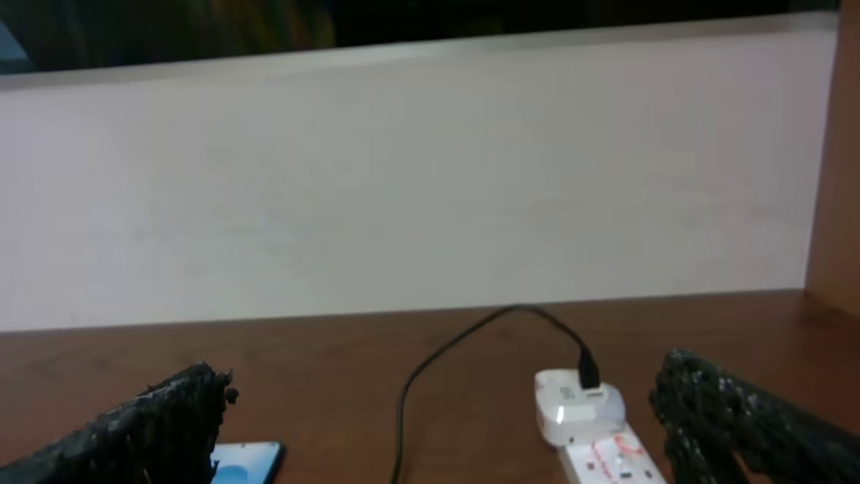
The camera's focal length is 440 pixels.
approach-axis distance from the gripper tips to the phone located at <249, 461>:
192 millimeters
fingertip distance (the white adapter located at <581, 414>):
298 millimeters
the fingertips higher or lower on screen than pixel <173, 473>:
higher
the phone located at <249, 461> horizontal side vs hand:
left
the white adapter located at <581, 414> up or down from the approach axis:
down
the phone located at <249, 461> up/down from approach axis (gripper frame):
264 millimeters down
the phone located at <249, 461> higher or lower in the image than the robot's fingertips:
lower
